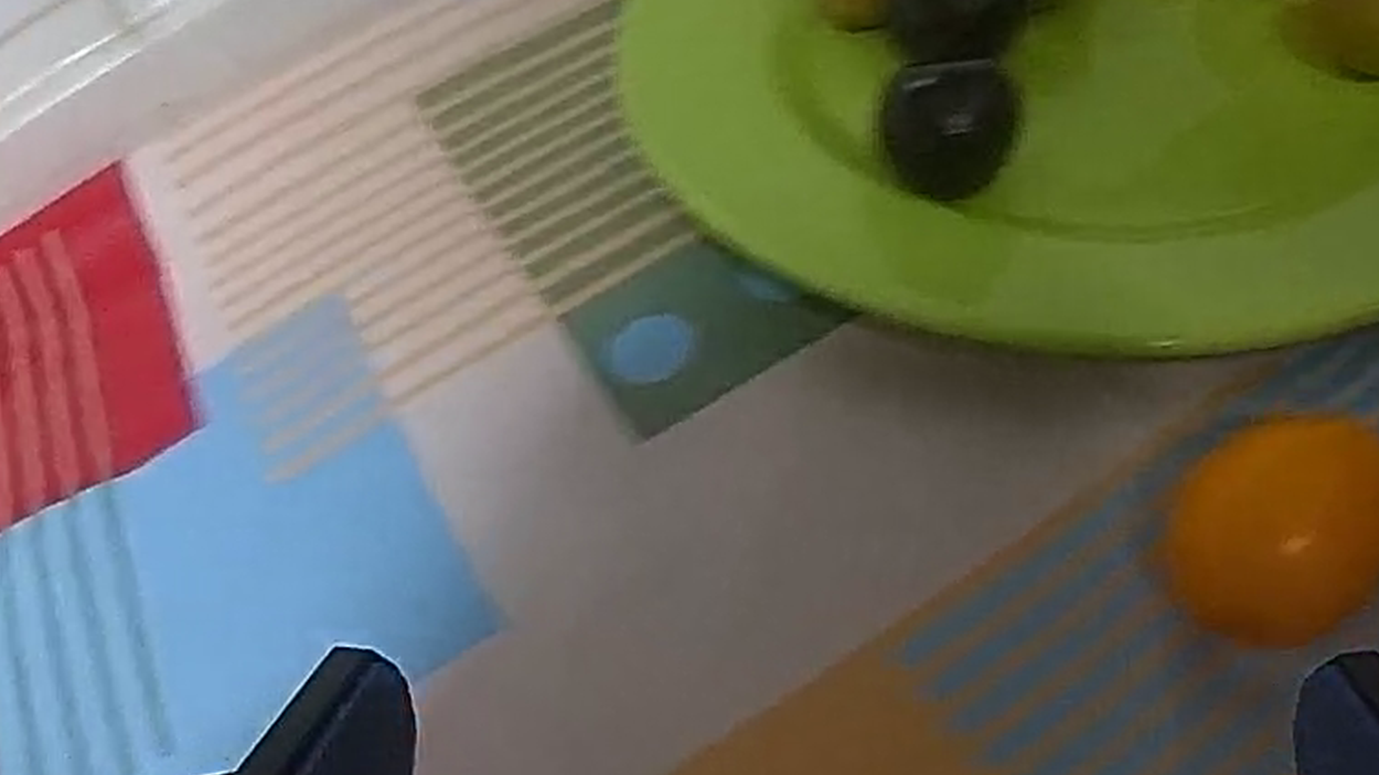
Q: Does moving the orange @ (1290, 521) a short way to the right in the image take it farther from the dark fruit @ (944, 116)?
A: yes
Q: If a robot asked for the rightmost of the dark fruit @ (944, 116) and the orange @ (1290, 521) picked the dark fruit @ (944, 116), did it make a mistake?
A: yes
Q: To bring the green plate @ (1198, 191) to the middle of the view, should the image content be dragged right or left?
A: left
Q: If a horizontal line sweeps down the photo from its top edge, which would it touch first, the dark fruit @ (944, 116) or the orange @ (1290, 521)?
A: the dark fruit
